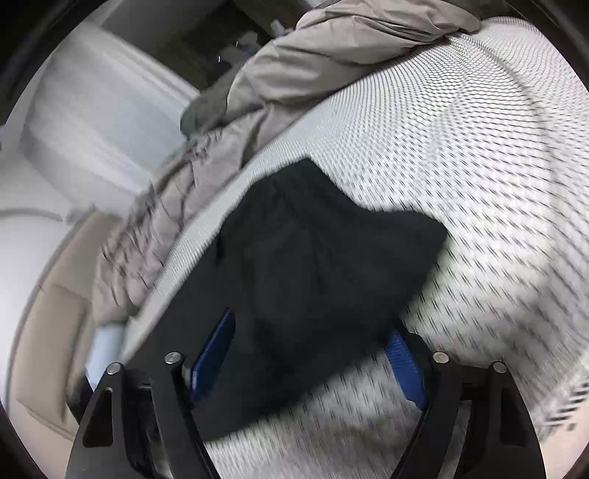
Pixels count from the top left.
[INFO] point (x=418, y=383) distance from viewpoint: 2.5 in
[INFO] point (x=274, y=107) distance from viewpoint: 20.8 in
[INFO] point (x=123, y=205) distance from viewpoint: 73.2 in
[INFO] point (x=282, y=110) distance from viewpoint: 20.8 in
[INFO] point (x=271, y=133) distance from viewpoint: 22.4 in
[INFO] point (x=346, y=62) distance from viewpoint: 14.9 in
